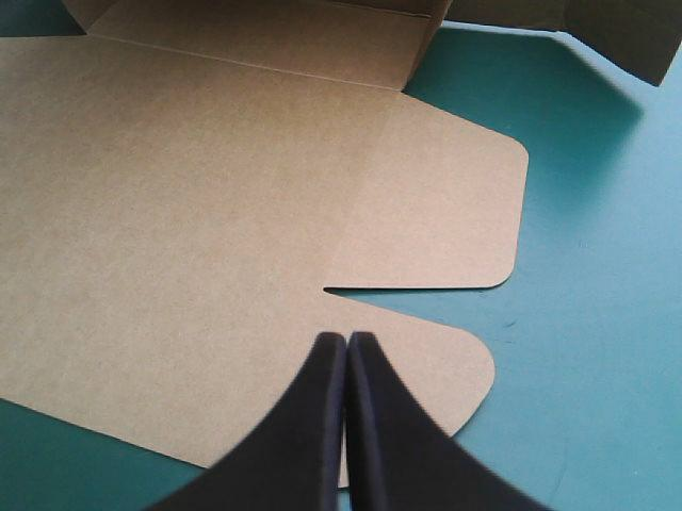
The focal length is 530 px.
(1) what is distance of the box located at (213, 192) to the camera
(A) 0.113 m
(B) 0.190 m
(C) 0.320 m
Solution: C
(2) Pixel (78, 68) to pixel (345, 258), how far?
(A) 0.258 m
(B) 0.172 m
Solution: A
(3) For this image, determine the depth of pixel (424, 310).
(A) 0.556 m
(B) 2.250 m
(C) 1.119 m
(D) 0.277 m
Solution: D
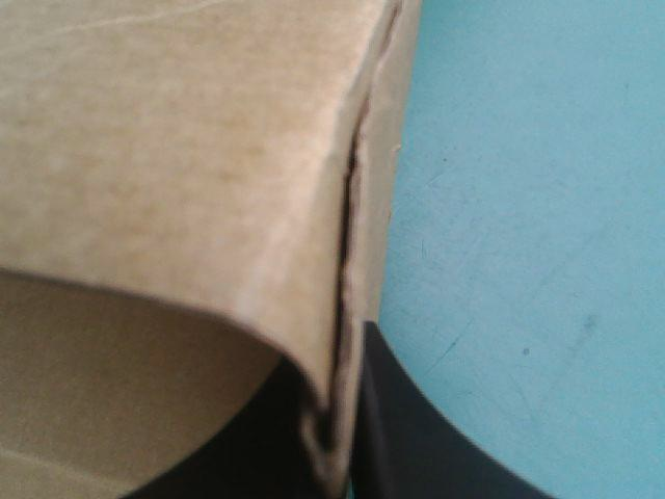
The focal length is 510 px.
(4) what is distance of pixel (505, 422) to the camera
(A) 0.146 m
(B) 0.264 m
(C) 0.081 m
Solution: B
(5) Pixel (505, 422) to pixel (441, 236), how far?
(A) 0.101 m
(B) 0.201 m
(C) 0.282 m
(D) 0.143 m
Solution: A
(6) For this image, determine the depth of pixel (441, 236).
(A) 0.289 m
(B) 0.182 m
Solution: A
